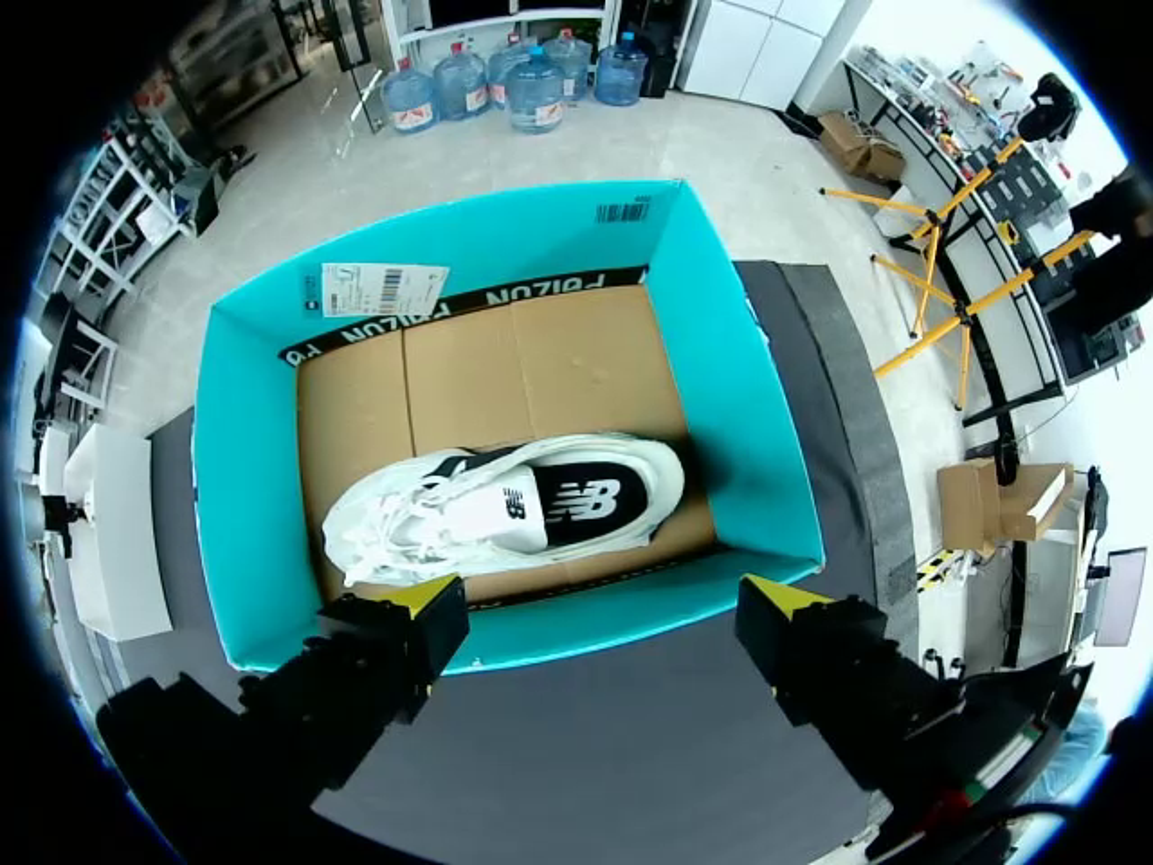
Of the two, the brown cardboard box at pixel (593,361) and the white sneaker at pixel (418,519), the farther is the brown cardboard box.
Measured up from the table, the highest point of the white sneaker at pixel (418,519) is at 10.9 centimeters.
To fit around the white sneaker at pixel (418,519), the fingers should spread 7.5 centimeters.
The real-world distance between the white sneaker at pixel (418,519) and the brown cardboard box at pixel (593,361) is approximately 21.1 centimeters.
